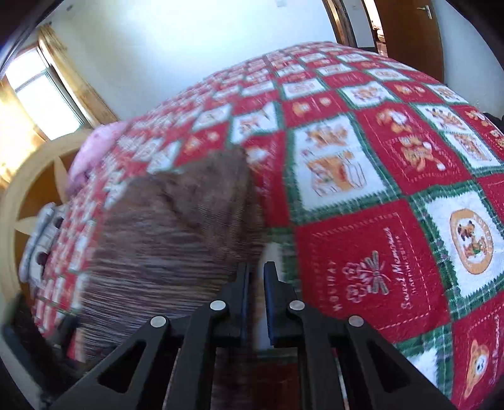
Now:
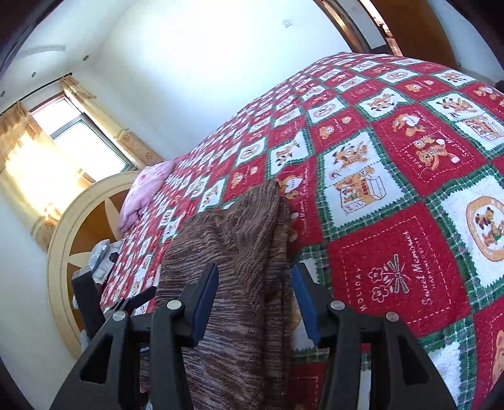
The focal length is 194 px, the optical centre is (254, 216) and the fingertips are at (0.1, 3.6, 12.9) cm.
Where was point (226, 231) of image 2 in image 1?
[181, 201]
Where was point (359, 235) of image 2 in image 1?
[333, 223]
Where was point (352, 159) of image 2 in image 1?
[328, 140]
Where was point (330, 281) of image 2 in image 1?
[297, 272]
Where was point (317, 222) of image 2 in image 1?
[282, 200]
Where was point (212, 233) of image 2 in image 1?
[162, 201]
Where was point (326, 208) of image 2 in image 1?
[294, 187]
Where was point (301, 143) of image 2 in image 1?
[271, 115]
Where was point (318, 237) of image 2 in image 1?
[283, 218]
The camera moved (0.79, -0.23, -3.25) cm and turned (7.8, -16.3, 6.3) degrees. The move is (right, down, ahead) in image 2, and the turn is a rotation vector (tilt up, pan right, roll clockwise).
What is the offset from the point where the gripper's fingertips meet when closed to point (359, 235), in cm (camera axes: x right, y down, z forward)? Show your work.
In image 1: (333, 223)
Lens distortion: too large to triangulate
Depth ~ 14.7 cm
Right of the camera ~ 8.9 cm
Down from the camera ~ 1.6 cm
Offset = (right, down, depth) - fingertips = (8.9, 1.6, 14.7) - (0.1, 3.6, 12.9) = (8.8, -2.0, 1.8) cm
Between the fingers? no
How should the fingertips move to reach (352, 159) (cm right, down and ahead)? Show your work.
In image 1: (328, 140)
Lens distortion: too large to triangulate
Depth ~ 20.7 cm
Right of the camera ~ 11.8 cm
Down from the camera ~ -7.0 cm
Offset = (right, down, depth) - fingertips = (11.8, -7.0, 20.7) - (0.1, 3.6, 12.9) = (11.7, -10.6, 7.8) cm
Between the fingers? no
